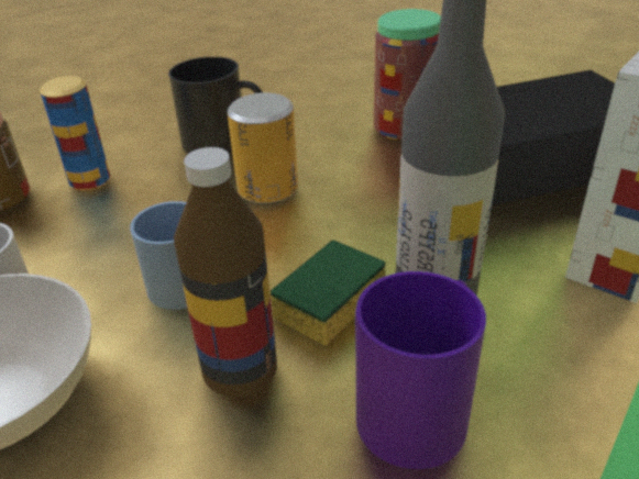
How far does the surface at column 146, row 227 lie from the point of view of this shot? 61.0 cm.
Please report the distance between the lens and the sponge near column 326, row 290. 56.8 cm.
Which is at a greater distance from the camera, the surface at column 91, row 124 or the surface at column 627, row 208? The surface at column 91, row 124.
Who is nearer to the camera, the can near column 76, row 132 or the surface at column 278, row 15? The can near column 76, row 132.
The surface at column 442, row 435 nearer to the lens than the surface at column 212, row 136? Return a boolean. True
